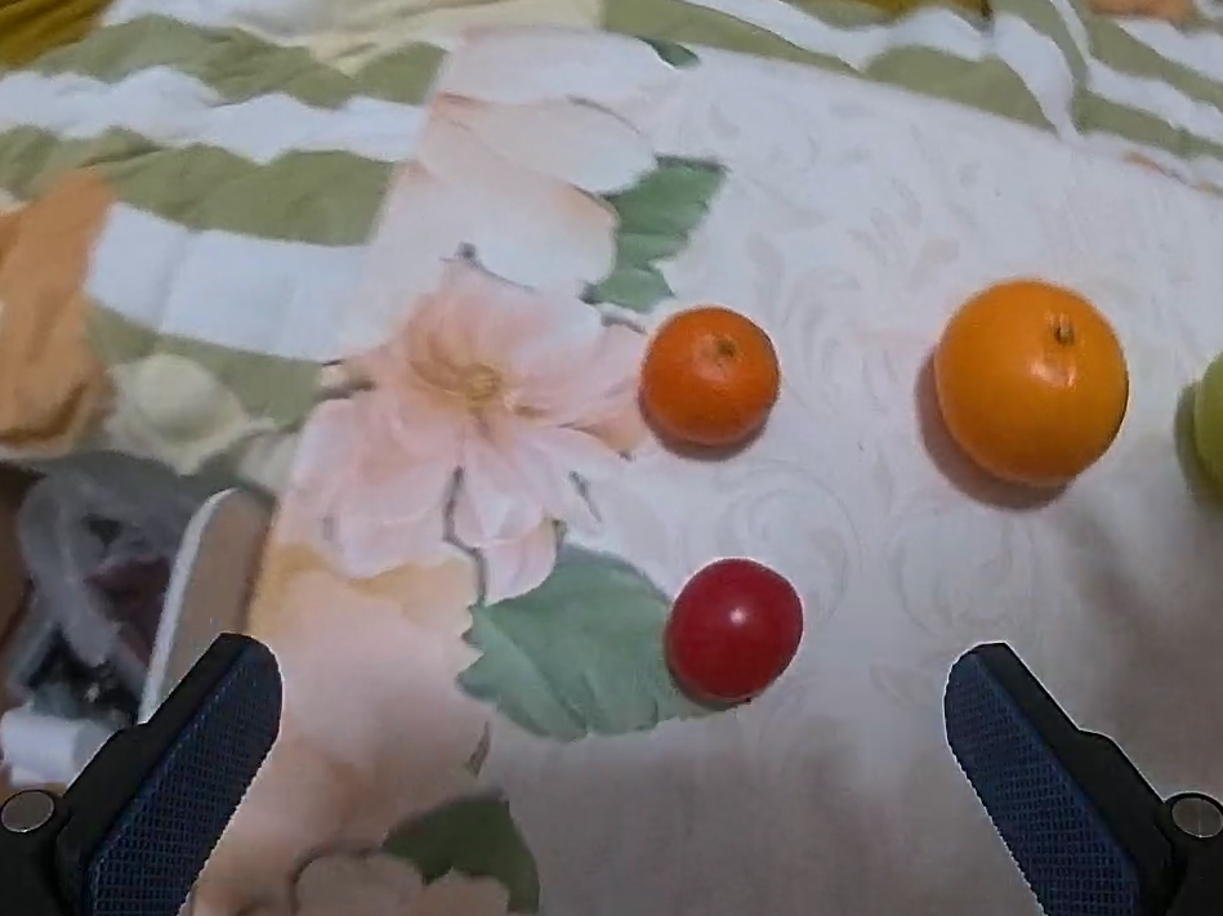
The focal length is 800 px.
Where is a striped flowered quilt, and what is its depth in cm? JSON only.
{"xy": [53, 178], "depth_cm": 46.8}
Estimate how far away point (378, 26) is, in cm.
54.1
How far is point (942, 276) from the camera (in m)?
0.248
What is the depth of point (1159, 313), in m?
0.251
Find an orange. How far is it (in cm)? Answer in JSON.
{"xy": [1034, 381], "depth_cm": 18.5}
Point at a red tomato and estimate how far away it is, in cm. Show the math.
Location: (733, 631)
Opposite edges: (698, 700), (765, 566)
Span in the image = √((765 - 698)² + (700 - 566)²) = 150 px
Real span ≈ 3.5 cm
Depth = focal length · real span / span in the image = 800 · 3.5 / 150 = 18.7 cm
